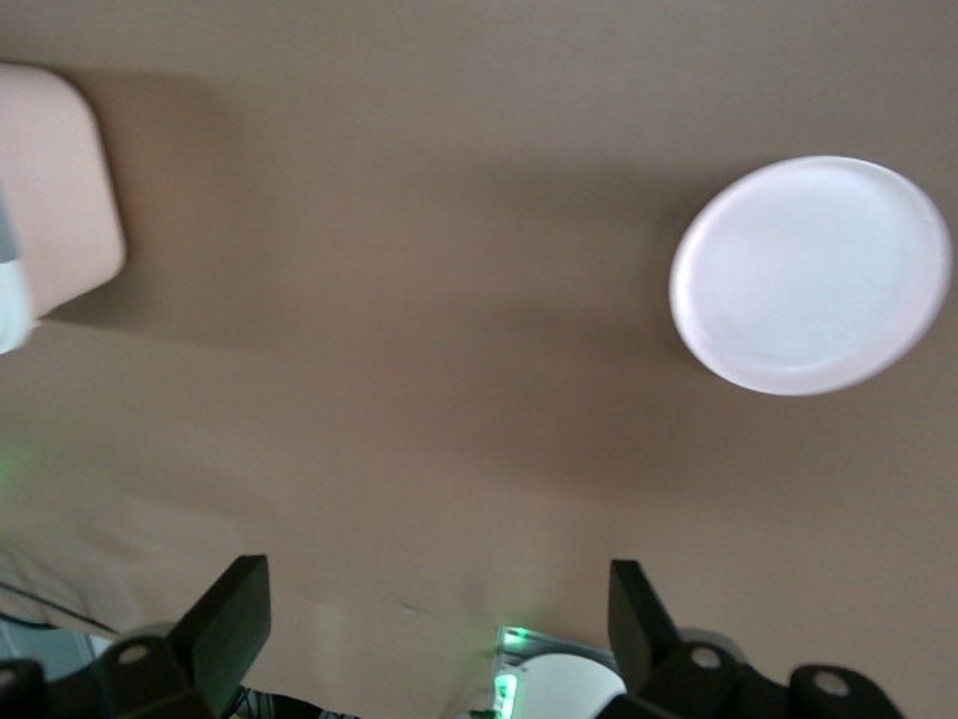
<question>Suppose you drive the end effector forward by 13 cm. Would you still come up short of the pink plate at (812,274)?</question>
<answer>Yes</answer>
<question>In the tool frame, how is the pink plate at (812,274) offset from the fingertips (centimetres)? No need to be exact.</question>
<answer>It's 27 cm right, 9 cm up and 29 cm forward.</answer>
